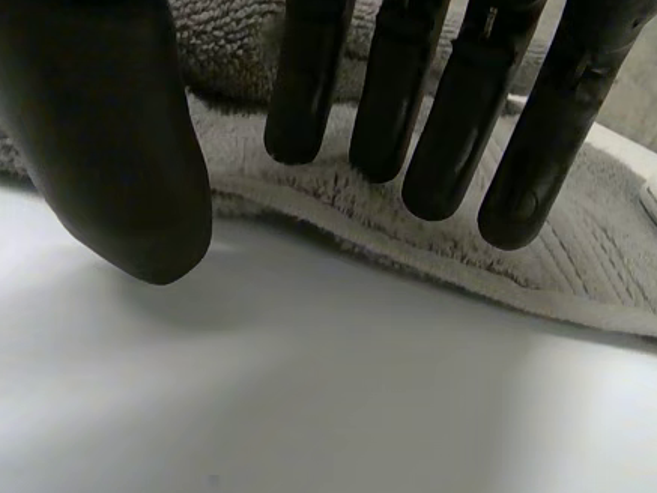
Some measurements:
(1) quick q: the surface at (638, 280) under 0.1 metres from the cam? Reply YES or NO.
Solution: NO
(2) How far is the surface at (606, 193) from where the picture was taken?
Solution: Estimated at 0.228 metres.
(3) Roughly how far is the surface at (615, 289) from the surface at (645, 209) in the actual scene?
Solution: Looks like 0.072 metres.
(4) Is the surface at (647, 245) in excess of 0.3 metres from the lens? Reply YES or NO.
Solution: NO
